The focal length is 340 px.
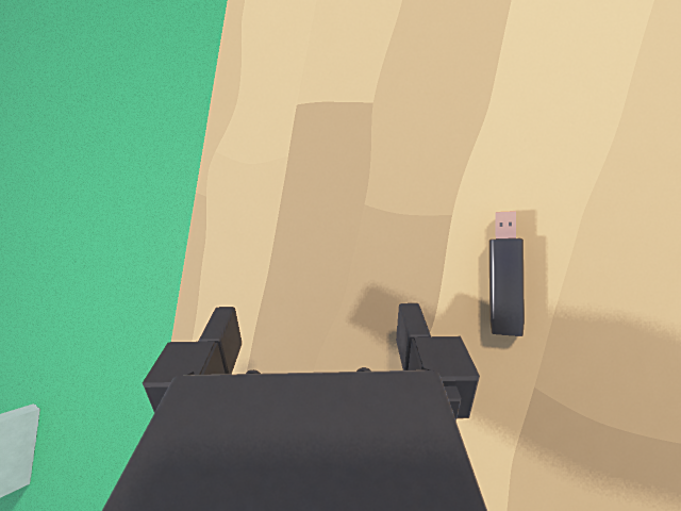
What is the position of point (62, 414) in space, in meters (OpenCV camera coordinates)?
(-1.590, 0.909, 1.929)

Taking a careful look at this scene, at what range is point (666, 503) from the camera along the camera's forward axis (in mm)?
130

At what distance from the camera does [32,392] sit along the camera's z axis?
207.1 cm

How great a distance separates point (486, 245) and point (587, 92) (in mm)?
75

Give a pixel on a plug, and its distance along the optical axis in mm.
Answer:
(507, 278), 144 mm

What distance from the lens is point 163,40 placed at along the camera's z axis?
1611mm

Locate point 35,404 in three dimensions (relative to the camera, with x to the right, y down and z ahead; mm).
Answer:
(-1855, 903, 2053)

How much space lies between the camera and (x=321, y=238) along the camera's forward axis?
196mm

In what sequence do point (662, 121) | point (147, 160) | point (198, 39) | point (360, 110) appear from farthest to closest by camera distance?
point (147, 160), point (198, 39), point (360, 110), point (662, 121)

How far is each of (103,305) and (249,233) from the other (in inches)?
77.94

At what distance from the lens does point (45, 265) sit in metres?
2.031

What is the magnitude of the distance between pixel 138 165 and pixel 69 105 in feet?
2.455

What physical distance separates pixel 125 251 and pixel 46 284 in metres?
0.766

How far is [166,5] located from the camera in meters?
1.605

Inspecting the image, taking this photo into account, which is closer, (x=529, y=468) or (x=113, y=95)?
(x=529, y=468)

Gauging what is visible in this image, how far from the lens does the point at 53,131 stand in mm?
2013

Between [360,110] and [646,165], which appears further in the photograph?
[360,110]

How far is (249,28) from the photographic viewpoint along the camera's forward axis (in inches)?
8.73
